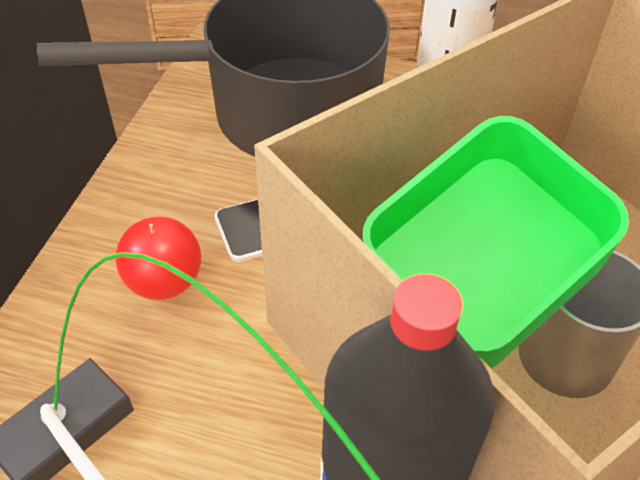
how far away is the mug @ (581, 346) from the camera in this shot The camera is 581 millimeters from the mug @ (581, 346).
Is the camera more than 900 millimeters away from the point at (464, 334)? no
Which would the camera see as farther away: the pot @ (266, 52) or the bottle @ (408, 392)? Probably the pot.
